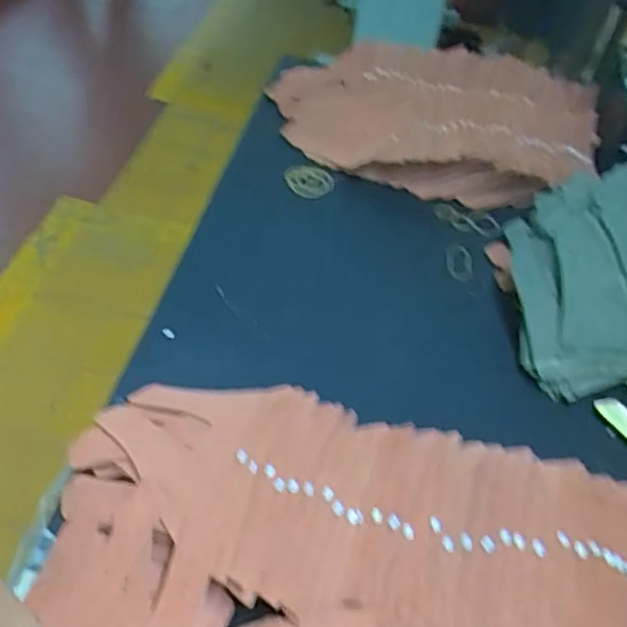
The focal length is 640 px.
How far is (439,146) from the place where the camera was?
0.90 meters

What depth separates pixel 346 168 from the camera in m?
0.88

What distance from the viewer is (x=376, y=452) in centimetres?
52.6

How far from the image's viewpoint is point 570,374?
2.140 feet

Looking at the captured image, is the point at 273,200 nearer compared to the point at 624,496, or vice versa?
the point at 624,496

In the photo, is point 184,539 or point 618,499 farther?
point 618,499

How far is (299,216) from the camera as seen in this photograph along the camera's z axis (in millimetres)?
836

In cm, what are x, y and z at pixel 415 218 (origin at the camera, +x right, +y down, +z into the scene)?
(13.3, -12.3, 83.1)

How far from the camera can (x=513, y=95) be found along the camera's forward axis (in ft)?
3.27

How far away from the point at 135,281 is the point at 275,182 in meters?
0.90

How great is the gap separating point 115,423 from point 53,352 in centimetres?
106.9

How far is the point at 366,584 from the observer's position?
457 mm

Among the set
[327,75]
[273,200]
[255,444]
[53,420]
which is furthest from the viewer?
[53,420]

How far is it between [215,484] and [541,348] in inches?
14.63

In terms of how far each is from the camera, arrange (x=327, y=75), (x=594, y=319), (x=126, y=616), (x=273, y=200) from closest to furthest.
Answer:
(x=126, y=616) < (x=594, y=319) < (x=273, y=200) < (x=327, y=75)

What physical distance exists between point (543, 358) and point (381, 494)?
0.26m

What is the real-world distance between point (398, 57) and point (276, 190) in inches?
11.66

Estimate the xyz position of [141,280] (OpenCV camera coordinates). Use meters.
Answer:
(-0.448, -0.086, 1.664)

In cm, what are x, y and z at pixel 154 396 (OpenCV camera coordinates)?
(-14.5, 7.6, 58.6)

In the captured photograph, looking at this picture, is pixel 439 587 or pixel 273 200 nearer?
pixel 439 587

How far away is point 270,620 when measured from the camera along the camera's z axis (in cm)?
44.6

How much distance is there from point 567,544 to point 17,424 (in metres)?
1.30

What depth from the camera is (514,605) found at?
0.45 metres
